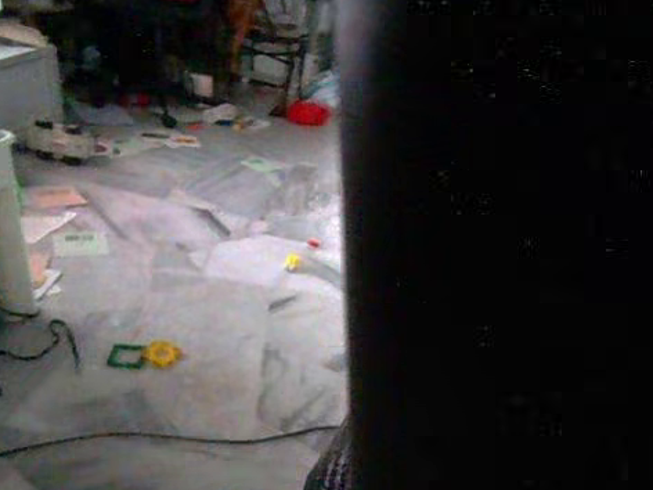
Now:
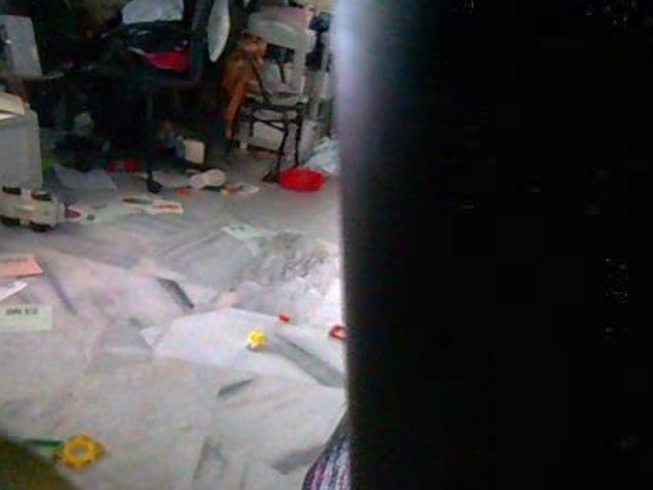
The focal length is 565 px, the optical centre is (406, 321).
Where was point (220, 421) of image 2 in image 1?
[274, 330]
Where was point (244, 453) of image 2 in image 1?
[300, 356]
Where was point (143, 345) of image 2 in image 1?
[193, 267]
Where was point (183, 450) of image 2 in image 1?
[248, 353]
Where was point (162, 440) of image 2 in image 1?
[228, 346]
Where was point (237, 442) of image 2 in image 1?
[292, 347]
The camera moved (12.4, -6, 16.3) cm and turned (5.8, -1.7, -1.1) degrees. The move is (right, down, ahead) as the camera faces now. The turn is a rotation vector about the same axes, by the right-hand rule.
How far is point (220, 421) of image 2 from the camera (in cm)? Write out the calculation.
In image 1: (274, 330)
Lens distortion: small
Corrected for the turn = (274, 330) rotated by (-5.8, 1.7, 1.1) degrees = (290, 385)
Shift in x = 290 − 220 = 70 px
Pixels from centre = 290 − 406 = -116 px
Depth = (focal length × move right − pixels from centre × move ahead) / shift = (565 × 12.4 − (-116) × 16.3) / 70 = (7006 − (-1890.8)) / 70 = 8896.8 / 70 = 127.1 cm
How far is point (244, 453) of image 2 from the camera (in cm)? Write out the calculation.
In image 1: (300, 356)
Lens distortion: small
Corrected for the turn = (300, 356) rotated by (-5.8, 1.7, 1.1) degrees = (315, 412)
Shift in x = 315 − 244 = 71 px
Pixels from centre = 315 − 406 = -91 px
Depth = (focal length × move right − pixels from centre × move ahead) / shift = (565 × 12.4 − (-91) × 16.3) / 71 = (7006 − (-1483.3)) / 71 = 8489.3 / 71 = 119.6 cm
